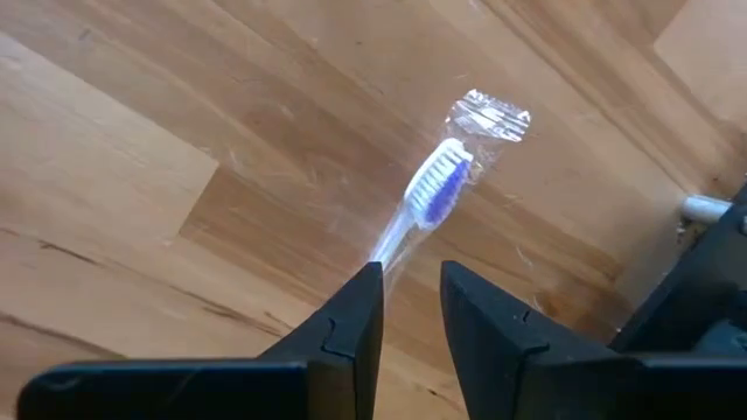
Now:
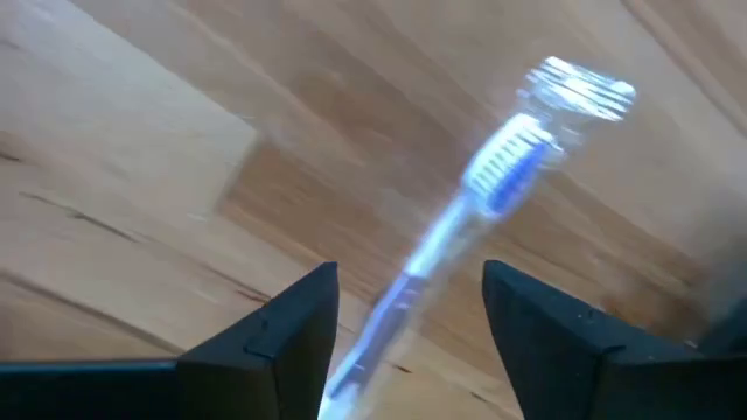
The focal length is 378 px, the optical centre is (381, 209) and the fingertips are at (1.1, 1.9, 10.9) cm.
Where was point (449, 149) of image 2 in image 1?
[390, 170]
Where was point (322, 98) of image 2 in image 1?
[274, 130]
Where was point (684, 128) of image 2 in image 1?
[587, 144]
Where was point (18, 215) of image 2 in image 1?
[6, 255]
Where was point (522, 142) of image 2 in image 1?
[448, 162]
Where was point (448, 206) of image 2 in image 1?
[393, 219]
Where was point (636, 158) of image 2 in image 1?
[549, 170]
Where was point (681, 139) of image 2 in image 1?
[586, 153]
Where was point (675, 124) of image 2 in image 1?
[579, 141]
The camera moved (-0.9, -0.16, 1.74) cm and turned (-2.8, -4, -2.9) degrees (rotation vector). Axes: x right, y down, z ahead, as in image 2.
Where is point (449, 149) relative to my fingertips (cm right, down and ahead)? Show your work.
In image 1: (390, 170)
Lens distortion: small
Corrected for the turn = (390, 170) rotated by (2.8, 4, 2.9) degrees = (419, 152)
Disparity in x = 419 - 449 = -30 px
Pixels from centre = 419 - 381 = 38 px
Depth = (focal length * move right - pixels from centre * move ahead) / disparity = (378 * (-0.9) - 38 * 1.74) / (-30) = (-340.2 - 66.12) / (-30) = -406.32 / (-30) = 13.5 cm
Right of the camera = (x - centre x) * depth / focal length = (449 - 381) * 13.5 / 378 = 2.4 cm
Down from the camera = (y - centre y) * depth / focal length = (149 - 209) * 13.5 / 378 = -2.1 cm
Offset = (right, down, depth) - fingertips = (2.4, -2.1, 13.5) - (1.1, 1.9, 10.9) = (1.3, -4.0, 2.6) cm
Between the fingers? no
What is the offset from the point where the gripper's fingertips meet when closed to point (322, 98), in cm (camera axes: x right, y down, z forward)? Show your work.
In image 1: (274, 130)
Lens distortion: small
Corrected for the turn = (274, 130) rotated by (2.8, 4, 2.9) degrees = (305, 107)
Disparity in x = 305 - 322 = -17 px
Pixels from centre = 305 - 381 = -76 px
Depth = (focal length * move right - pixels from centre * move ahead) / disparity = (378 * (-0.9) - (-76) * 1.74) / (-17) = (-340.2 - (-132.24)) / (-17) = -207.96 / (-17) = 12.2 cm
Right of the camera = (x - centre x) * depth / focal length = (322 - 381) * 12.2 / 378 = -1.9 cm
Down from the camera = (y - centre y) * depth / focal length = (98 - 209) * 12.2 / 378 = -3.6 cm
Offset = (right, down, depth) - fingertips = (-1.9, -3.6, 12.2) - (1.1, 1.9, 10.9) = (-3.0, -5.5, 1.3) cm
Between the fingers? no
